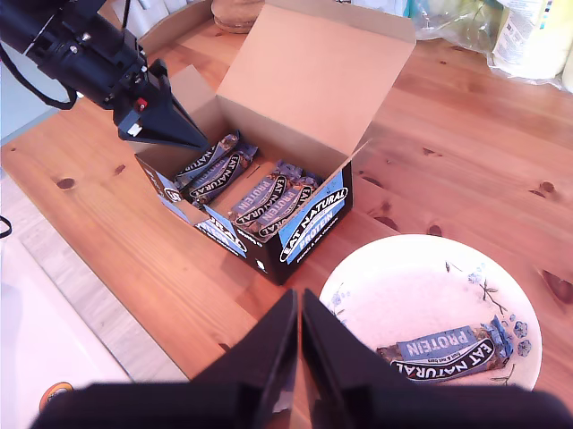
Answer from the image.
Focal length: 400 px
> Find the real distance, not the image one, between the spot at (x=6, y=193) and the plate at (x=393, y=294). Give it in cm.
59.7 centimeters
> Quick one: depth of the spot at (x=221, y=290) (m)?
0.463 meters
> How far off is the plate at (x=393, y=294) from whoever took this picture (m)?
0.417 meters
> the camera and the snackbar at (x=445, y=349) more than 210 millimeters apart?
yep
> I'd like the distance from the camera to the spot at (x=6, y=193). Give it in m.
0.629 meters
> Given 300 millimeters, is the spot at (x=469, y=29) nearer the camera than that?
nope
